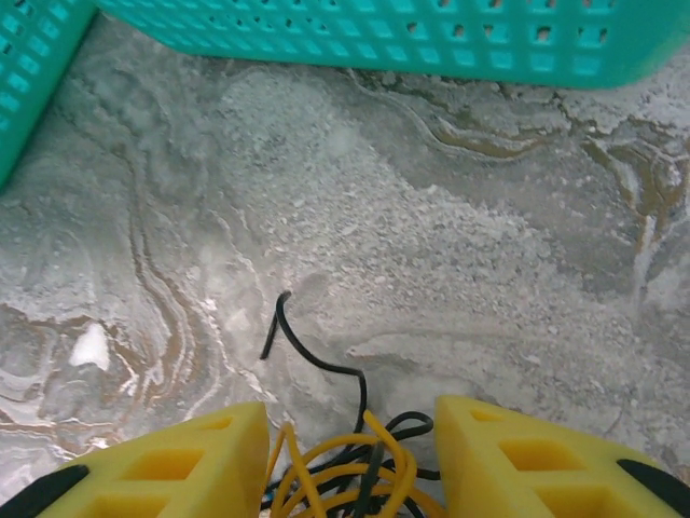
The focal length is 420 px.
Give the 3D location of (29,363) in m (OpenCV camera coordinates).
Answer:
(-0.134, 0.044, 0.176)

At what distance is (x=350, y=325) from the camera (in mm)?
130

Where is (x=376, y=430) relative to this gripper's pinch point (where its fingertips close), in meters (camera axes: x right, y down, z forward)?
(0.007, 0.008, 0.014)

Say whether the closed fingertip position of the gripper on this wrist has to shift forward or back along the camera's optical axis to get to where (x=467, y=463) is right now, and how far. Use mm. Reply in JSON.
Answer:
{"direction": "back", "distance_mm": 22}

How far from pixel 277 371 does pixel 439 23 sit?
0.11 metres

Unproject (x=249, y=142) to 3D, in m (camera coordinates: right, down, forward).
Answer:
(-0.038, -0.046, 0.166)

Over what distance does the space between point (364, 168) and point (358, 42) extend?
1.53 inches

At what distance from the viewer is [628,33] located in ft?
0.30

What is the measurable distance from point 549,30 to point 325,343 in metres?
0.10

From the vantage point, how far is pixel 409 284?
127 mm

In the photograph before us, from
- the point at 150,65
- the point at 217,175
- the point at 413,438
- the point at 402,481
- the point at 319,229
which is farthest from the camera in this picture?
the point at 150,65

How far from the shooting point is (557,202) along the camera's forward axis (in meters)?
0.12

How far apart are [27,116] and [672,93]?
10.67 inches

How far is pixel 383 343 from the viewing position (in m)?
0.12

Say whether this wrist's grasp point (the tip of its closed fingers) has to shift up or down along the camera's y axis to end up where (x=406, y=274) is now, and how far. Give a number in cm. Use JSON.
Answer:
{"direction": "up", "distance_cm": 3.1}

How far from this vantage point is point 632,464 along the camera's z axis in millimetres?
62

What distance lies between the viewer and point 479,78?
0.429 feet

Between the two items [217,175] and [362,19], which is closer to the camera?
[362,19]

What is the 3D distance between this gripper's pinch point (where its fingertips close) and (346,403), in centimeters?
3.1

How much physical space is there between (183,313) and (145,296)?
0.02m

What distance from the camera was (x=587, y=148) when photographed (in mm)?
120

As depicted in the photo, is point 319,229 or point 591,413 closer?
point 591,413

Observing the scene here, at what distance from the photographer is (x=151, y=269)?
0.545ft

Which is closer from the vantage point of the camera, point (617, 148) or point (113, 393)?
point (617, 148)

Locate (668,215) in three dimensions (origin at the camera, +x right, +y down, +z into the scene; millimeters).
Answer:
(83, -11, 108)

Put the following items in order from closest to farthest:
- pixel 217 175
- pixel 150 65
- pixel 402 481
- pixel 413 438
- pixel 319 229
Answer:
pixel 402 481 → pixel 413 438 → pixel 319 229 → pixel 217 175 → pixel 150 65

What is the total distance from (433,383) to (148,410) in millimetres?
101
